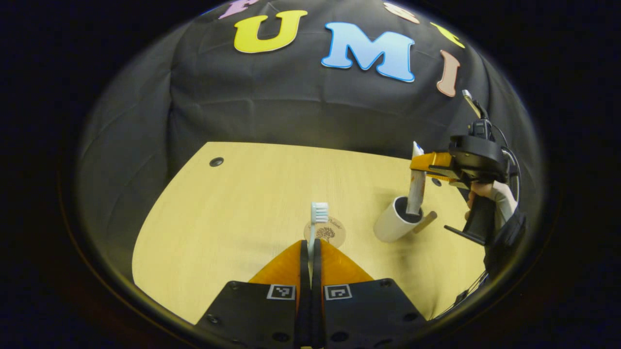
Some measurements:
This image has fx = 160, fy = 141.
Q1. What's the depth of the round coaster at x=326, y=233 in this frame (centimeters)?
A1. Around 31.5 centimeters.

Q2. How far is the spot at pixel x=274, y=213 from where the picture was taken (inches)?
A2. Around 14.0 inches.

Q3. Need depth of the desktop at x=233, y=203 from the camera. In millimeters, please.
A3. Around 379 millimeters.

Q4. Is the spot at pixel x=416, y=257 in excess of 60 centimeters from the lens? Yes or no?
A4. No.

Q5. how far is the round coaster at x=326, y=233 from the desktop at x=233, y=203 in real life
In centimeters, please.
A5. Around 25.7 centimeters.

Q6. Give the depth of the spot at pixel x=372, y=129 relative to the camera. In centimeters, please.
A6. Around 70.4 centimeters.

